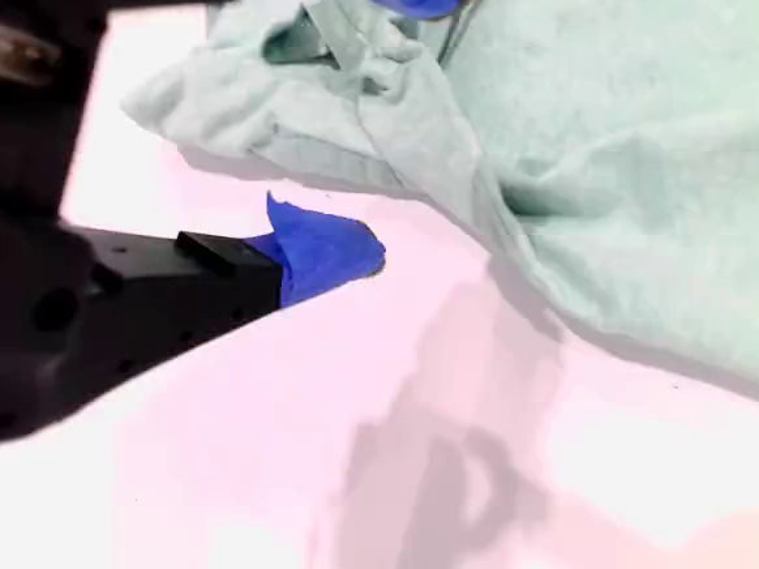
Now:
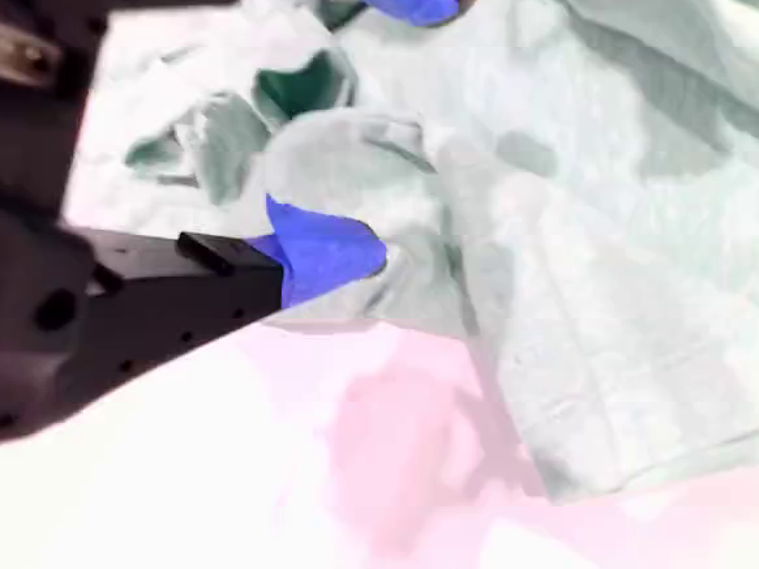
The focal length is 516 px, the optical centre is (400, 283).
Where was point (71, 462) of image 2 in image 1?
[134, 443]
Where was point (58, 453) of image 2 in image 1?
[117, 436]
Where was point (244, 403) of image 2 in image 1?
[370, 330]
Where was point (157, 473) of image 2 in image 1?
[248, 432]
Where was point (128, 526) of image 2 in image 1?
[206, 502]
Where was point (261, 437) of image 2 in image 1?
[394, 363]
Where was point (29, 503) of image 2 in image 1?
[77, 498]
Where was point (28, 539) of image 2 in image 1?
[72, 540]
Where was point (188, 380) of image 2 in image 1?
[293, 321]
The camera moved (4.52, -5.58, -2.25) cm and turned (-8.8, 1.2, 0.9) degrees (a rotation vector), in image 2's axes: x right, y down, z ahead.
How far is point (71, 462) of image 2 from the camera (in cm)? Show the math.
Same point in image 1: (134, 443)
Lens distortion: small
Without the rotation = (134, 443) rotated by (8.8, -1.2, -0.9) degrees = (132, 365)
Disparity in y = 365 - 462 = -97 px
Pixels from centre = 365 - 283 = 82 px
Depth = (focal length * move down - pixels from centre * move ahead) / disparity = (516 * (-5.58) - 82 * (-2.25)) / (-97) = (-2879.28 - (-184.5)) / (-97) = -2694.78 / (-97) = 27.8 cm
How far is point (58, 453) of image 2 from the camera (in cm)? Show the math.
Same point in image 1: (117, 436)
Lens distortion: small
Without the rotation = (117, 436) rotated by (8.8, -1.2, -0.9) degrees = (114, 359)
Disparity in y = 359 - 453 = -94 px
Pixels from centre = 359 - 283 = 76 px
Depth = (focal length * move down - pixels from centre * move ahead) / disparity = (516 * (-5.58) - 76 * (-2.25)) / (-94) = (-2879.28 - (-171)) / (-94) = -2708.28 / (-94) = 28.8 cm
